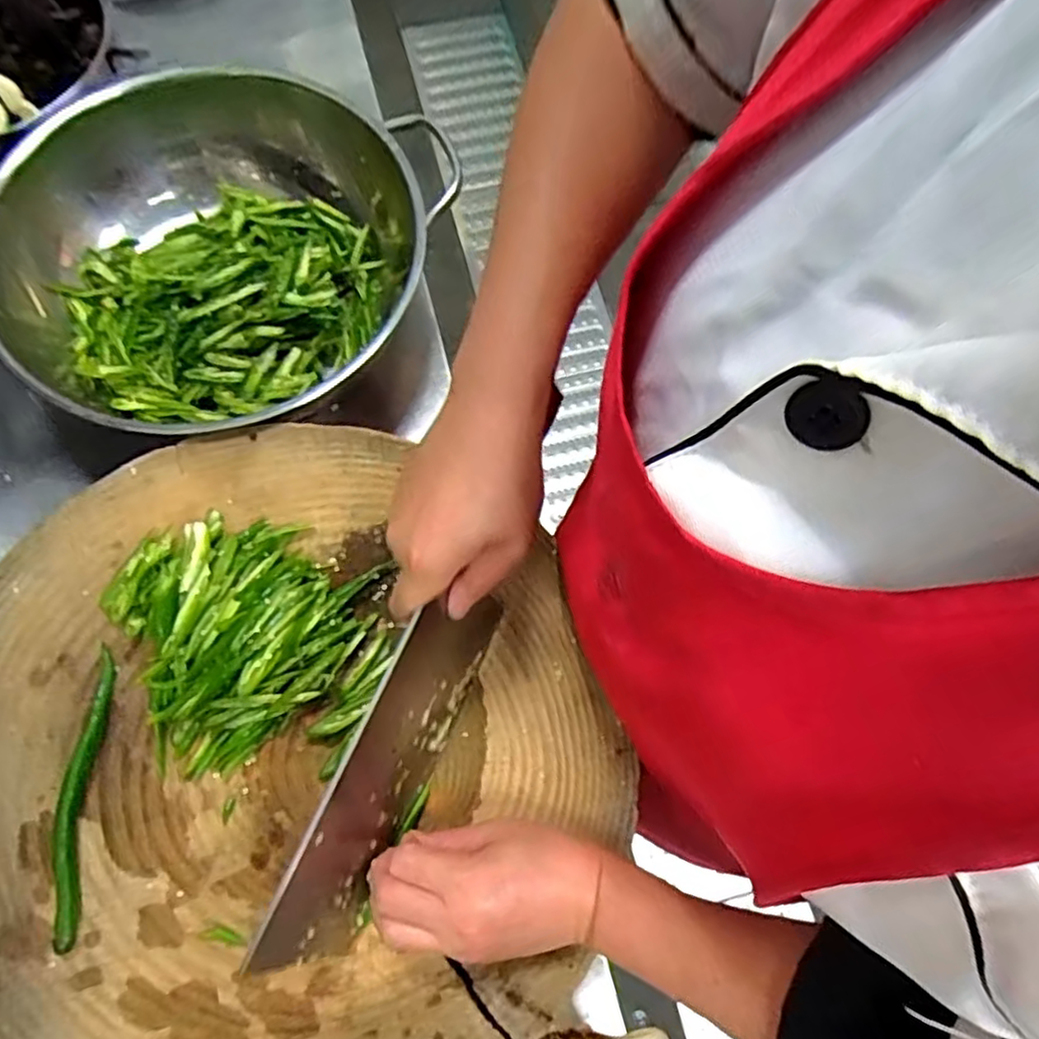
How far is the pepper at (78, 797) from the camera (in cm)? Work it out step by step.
Endpoints: (105, 646), (60, 954)
True size ≈ 19.3 cm
Size in pixels = √((105 − 60)² + (954 − 646)²) = 311 px
Focal length ≈ 650 px
Depth = focal length × true size / size in pixels = 650 × 19.3 / 311 = 40.3 cm
